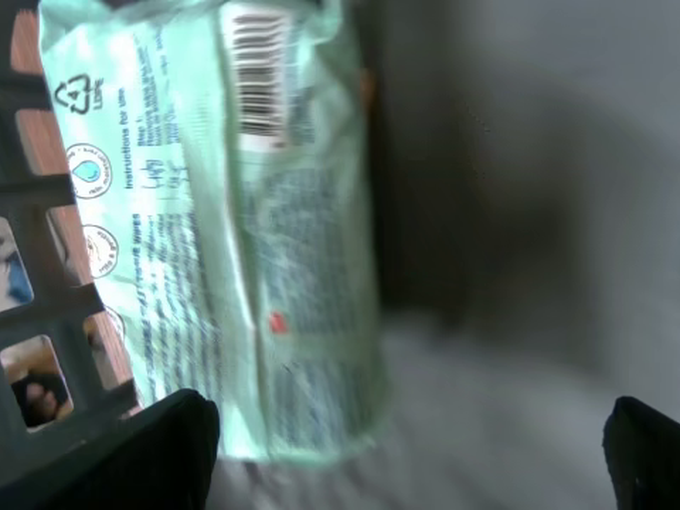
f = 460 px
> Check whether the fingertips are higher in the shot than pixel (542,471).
yes
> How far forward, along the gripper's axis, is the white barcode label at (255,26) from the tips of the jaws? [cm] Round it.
4cm
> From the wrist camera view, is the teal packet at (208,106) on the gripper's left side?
yes
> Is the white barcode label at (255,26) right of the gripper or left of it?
left
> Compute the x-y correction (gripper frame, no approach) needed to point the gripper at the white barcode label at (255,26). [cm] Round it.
left by 3cm, up by 7cm
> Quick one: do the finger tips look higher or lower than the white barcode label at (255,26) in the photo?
lower
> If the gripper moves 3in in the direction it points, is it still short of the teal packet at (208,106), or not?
no
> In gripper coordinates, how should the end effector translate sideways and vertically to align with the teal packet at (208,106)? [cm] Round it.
left by 4cm, up by 6cm
